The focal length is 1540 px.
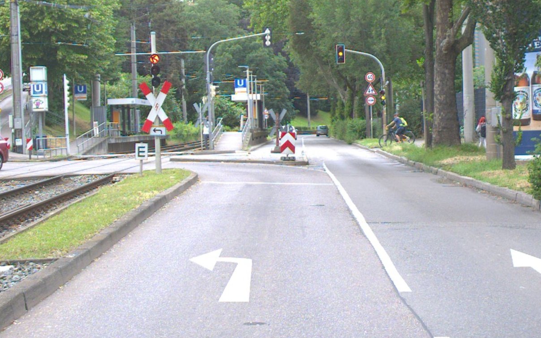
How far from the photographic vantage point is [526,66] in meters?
34.1

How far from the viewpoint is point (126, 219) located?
20792 mm

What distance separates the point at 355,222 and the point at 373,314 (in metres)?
10.3

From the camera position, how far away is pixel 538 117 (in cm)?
3686

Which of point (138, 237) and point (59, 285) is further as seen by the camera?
point (138, 237)

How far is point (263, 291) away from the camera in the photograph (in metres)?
13.8

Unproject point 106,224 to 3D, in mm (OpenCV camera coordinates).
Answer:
(-2123, 715, 19988)

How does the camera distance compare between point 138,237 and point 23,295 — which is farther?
point 138,237

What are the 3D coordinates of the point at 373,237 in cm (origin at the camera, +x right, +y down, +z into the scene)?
(130, 86, 1946)

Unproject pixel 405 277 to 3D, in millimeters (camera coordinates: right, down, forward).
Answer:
(1325, 1062, 15106)

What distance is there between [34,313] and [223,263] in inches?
182

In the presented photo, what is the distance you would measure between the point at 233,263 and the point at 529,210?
996 centimetres

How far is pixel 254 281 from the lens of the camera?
14590 millimetres

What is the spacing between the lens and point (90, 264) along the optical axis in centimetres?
1534

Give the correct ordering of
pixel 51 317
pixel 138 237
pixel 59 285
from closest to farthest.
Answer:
pixel 51 317, pixel 59 285, pixel 138 237

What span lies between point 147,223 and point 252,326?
380 inches

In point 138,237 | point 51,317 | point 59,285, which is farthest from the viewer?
point 138,237

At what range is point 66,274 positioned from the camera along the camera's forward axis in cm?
1371

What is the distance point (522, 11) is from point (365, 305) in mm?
21471

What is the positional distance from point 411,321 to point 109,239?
6.74 m

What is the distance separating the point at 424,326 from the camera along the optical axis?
37.2ft

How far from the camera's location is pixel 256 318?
12.0 metres
